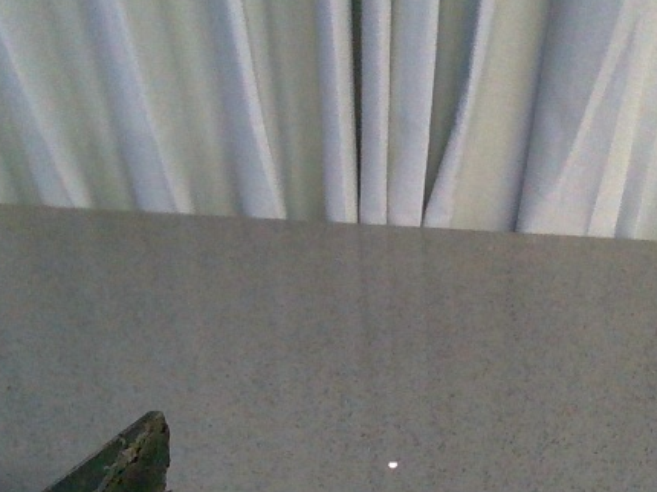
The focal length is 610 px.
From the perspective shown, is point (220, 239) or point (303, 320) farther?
point (220, 239)

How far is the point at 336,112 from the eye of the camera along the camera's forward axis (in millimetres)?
629

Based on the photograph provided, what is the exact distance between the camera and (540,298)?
55.3cm

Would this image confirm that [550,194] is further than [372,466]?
Yes

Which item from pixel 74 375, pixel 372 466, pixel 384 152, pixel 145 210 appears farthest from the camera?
pixel 145 210

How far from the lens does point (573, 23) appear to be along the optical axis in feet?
1.734

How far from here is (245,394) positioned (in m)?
0.465

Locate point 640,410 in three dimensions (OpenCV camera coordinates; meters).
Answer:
(0.225, 0.118, 0.414)

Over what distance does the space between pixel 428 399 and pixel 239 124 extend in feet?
1.282

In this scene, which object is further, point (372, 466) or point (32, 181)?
point (32, 181)

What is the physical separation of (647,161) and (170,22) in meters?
0.517

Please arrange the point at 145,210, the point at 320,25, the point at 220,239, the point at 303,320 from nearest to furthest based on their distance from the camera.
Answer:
the point at 303,320 → the point at 320,25 → the point at 220,239 → the point at 145,210

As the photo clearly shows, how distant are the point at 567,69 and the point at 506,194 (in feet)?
0.501

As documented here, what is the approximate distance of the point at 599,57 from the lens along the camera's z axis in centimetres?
52.6

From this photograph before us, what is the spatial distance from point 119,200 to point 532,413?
59.3 cm

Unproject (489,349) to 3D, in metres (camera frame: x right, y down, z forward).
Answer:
(0.134, 0.085, 0.492)

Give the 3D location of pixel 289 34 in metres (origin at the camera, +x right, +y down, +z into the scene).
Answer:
(-0.038, -0.211, 0.633)

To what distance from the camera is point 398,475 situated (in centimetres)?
38.2

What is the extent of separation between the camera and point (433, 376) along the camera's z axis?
46.8 cm

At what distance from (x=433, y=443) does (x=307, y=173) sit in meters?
0.387

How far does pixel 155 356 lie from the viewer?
1.694 ft

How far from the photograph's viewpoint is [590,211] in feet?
2.041

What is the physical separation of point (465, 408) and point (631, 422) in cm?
11.7
